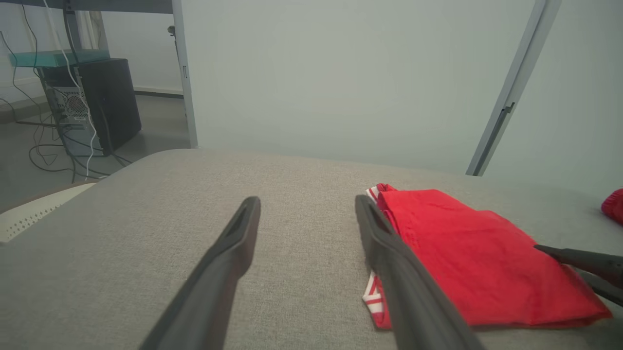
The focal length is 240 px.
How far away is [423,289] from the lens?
0.203ft

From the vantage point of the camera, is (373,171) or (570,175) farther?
(570,175)

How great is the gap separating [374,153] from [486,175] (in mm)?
417

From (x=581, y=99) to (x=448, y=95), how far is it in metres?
0.434

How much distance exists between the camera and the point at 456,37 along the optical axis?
653mm

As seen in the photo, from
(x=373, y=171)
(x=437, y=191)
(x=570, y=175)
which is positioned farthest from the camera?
(x=570, y=175)

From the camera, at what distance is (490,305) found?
20.9 centimetres

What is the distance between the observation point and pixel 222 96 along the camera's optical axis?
746 millimetres

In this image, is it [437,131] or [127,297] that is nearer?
[127,297]

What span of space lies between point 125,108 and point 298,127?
139.0 centimetres

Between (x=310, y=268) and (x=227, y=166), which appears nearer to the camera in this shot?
(x=310, y=268)

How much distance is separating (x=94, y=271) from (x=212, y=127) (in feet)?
2.105

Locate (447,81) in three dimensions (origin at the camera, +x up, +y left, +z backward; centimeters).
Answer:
(30.9, -39.7, -70.8)

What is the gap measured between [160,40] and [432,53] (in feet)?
9.613

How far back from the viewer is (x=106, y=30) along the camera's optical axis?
2425mm

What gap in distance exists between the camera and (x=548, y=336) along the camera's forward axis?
0.213 meters

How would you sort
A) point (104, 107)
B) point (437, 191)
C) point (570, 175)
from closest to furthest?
point (437, 191), point (570, 175), point (104, 107)

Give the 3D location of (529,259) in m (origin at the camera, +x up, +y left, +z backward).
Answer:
(-0.075, -0.215, -0.232)

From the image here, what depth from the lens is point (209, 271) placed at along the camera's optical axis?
6.4 cm

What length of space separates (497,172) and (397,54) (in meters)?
0.555

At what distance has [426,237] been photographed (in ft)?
0.776

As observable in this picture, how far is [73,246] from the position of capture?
254 millimetres

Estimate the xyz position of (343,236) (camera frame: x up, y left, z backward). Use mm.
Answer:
(-65, -37, -298)
